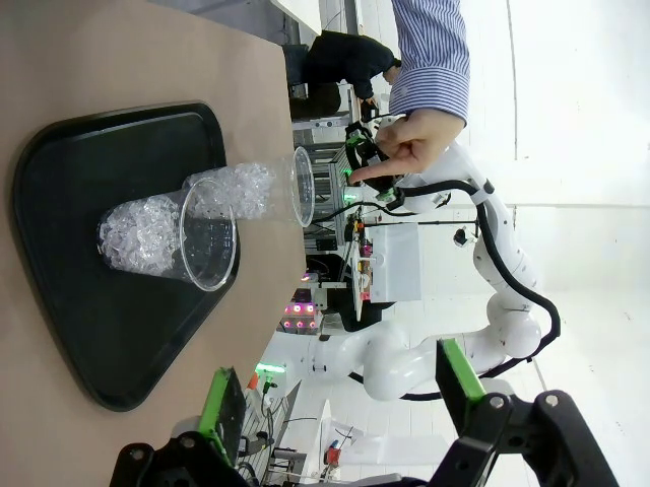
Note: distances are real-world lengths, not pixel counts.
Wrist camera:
1. How much distance lies between the spot at pixel (x=80, y=197) and the spot at pixel (x=117, y=103), point to point? No need to be exact.
0.10 metres
2. Between the spot at pixel (x=580, y=379) and the spot at pixel (x=117, y=103), which is at greater depth?
the spot at pixel (x=580, y=379)
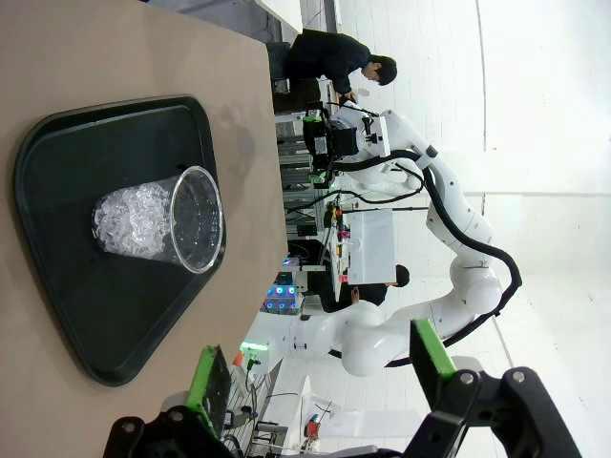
3. How much distance lies between the spot at pixel (x=366, y=269) and the spot at pixel (x=549, y=176), point to point? No need to be exact.
2.79 metres
4. Between the spot at pixel (x=549, y=176) and the spot at pixel (x=366, y=269), which is at greater depth?
the spot at pixel (x=549, y=176)
